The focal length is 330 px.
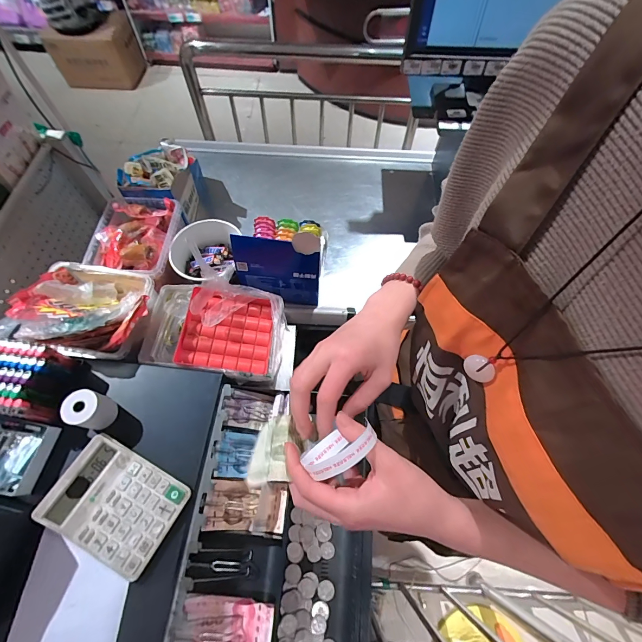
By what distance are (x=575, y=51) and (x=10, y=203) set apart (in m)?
0.94

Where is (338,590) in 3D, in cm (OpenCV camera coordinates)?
(2.5, 39.7, 48.0)

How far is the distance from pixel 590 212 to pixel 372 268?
65.3 centimetres

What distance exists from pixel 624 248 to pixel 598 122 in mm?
72

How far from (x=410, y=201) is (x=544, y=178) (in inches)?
32.81

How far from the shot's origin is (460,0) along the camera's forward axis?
1.640ft

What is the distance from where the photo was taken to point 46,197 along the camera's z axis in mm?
763

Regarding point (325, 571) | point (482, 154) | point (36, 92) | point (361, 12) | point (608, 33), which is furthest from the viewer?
point (361, 12)

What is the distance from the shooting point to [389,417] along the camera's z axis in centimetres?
46.7

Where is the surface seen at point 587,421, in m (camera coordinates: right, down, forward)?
(0.155, 0.059, 0.190)

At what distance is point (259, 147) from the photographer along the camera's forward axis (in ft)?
3.11

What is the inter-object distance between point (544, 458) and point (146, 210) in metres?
0.78

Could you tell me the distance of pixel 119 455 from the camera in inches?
18.49

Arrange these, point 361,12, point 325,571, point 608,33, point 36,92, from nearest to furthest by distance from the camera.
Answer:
point 608,33
point 325,571
point 36,92
point 361,12

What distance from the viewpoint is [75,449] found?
488mm

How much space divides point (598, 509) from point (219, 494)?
1.592 ft

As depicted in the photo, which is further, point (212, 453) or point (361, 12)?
point (361, 12)

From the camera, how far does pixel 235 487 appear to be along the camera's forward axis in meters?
0.53

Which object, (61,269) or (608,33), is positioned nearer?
(608,33)

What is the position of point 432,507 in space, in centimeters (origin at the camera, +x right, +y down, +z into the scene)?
(9.3, 15.4, 27.1)

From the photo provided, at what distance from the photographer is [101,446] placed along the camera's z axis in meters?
0.47

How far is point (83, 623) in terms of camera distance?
410 mm

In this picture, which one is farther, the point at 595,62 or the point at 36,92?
the point at 36,92
